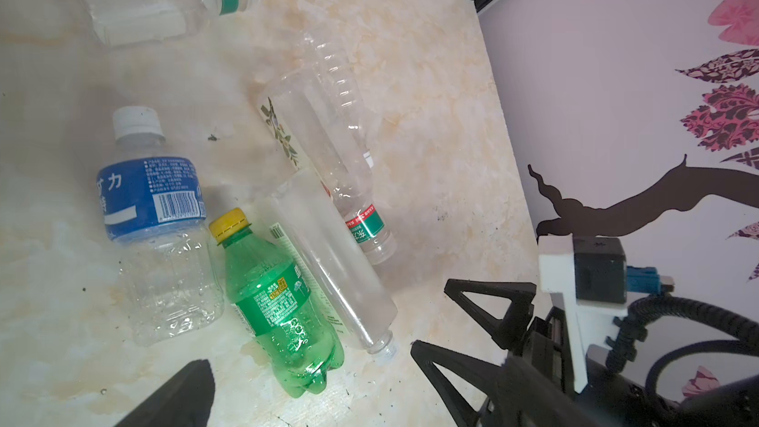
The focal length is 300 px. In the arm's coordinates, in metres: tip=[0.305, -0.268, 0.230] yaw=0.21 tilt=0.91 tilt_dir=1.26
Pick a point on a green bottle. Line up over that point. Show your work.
Green bottle: pixel (268, 292)
Spot straight below the gripper: (217, 331)
Gap right in the picture ≈ 0.024 m
Gap up in the picture ≈ 0.030 m
Picture right, in the arm's axes = (cos(yaw), sin(yaw)) = (cos(0.21), sin(0.21)) = (0.978, 0.208)
Picture up, in the arm's axes = (-sin(yaw), cos(yaw)) = (-0.208, 0.978)
Move = gap right × picture right + gap up × picture up = 0.024 × (0.978, 0.208) + 0.030 × (-0.208, 0.978) = (0.017, 0.034) m
Goal = tip + move = (0.305, -0.268) + (0.017, 0.034) = (0.322, -0.234) m
Length of the move = √(0.017² + 0.034²) = 0.038 m
Lined up to begin with (within 0.02 m)? 0.038 ≥ 0.02, so no
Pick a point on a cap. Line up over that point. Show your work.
Cap: pixel (132, 118)
Spot straight below the gripper: (217, 331)
Gap right in the picture ≈ -0.085 m
Gap up in the picture ≈ 0.145 m
Picture right, in the arm's axes = (cos(yaw), sin(yaw)) = (cos(0.21), sin(0.21)) = (0.978, 0.208)
Picture up, in the arm's axes = (-sin(yaw), cos(yaw)) = (-0.208, 0.978)
Move = gap right × picture right + gap up × picture up = -0.085 × (0.978, 0.208) + 0.145 × (-0.208, 0.978) = (-0.113, 0.124) m
Goal = tip + move = (0.305, -0.268) + (-0.113, 0.124) = (0.192, -0.144) m
Length of the move = √((-0.113)² + 0.124²) = 0.168 m
Lined up to begin with (within 0.02 m)? 0.168 ≥ 0.02, so no
